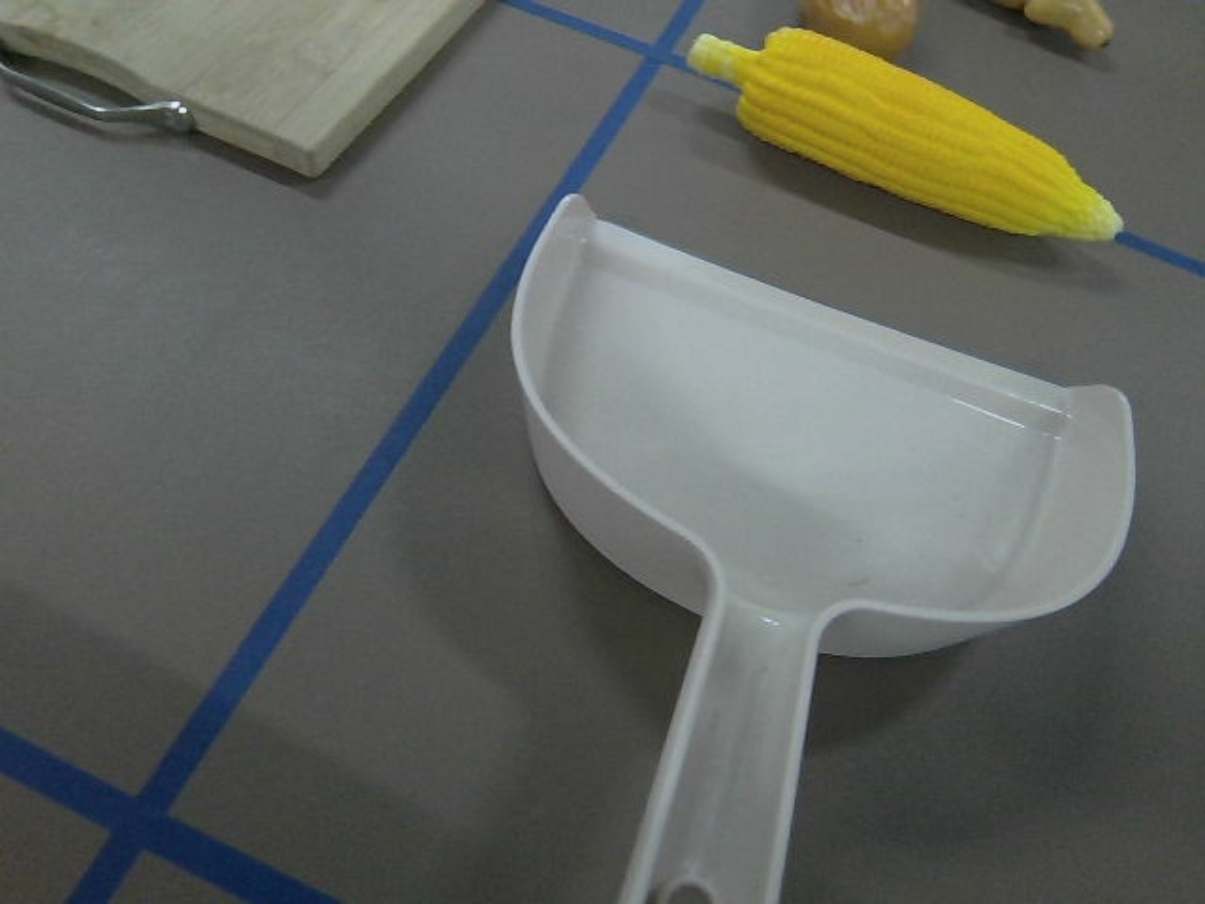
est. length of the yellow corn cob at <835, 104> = 8.3 inches.
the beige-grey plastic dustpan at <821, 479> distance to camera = 13.2 inches.
